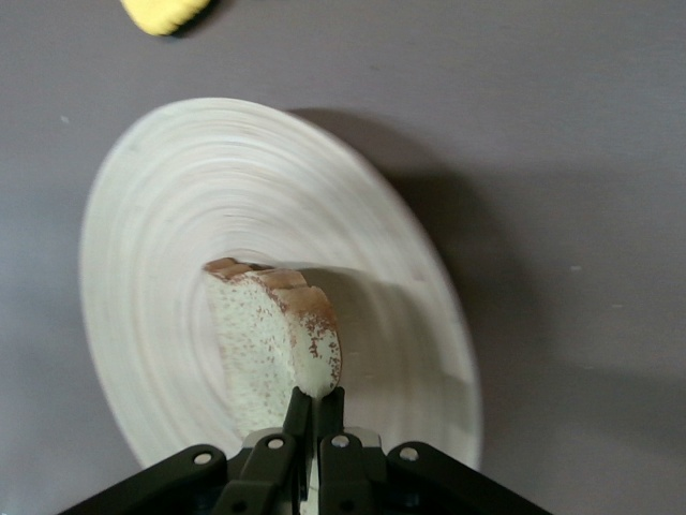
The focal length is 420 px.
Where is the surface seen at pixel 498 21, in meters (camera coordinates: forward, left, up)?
(0.173, -0.065, 0.100)

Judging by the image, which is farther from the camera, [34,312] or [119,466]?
[34,312]

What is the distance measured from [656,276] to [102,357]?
13.91 inches

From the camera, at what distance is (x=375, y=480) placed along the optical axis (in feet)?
0.35

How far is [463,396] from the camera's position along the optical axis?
0.570 feet

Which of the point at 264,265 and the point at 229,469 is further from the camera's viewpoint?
the point at 264,265

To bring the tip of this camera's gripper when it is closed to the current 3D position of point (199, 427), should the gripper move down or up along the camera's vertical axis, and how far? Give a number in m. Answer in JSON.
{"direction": "down", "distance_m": 0.064}

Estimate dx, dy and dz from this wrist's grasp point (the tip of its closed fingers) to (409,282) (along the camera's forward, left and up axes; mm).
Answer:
(14, -38, 50)

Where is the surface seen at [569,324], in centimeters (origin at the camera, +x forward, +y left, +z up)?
(18.1, -9.9, -2.9)

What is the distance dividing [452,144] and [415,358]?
100 millimetres

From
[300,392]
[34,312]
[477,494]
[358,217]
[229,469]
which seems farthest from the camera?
[34,312]

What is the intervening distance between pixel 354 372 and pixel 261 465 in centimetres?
11.8

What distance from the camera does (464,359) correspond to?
0.17 meters

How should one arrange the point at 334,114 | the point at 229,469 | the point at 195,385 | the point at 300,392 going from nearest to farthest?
the point at 229,469
the point at 300,392
the point at 334,114
the point at 195,385

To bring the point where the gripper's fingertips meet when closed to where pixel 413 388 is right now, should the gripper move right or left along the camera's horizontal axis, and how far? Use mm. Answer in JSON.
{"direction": "right", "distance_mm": 43}

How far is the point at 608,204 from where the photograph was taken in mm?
165

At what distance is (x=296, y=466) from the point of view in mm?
117

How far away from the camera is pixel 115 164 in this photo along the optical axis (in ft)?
0.84

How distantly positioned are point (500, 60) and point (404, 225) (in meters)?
0.08

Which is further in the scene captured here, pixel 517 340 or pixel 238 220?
pixel 238 220

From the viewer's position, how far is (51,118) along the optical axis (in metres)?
0.36

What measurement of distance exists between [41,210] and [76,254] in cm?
6.7

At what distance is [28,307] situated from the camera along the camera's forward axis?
45.6 cm

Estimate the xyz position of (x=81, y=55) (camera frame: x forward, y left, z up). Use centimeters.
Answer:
(32.2, 20.6, 16.0)

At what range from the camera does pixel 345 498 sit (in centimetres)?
8.7

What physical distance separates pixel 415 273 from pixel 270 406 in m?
0.09

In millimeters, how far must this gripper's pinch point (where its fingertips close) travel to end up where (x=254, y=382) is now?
52
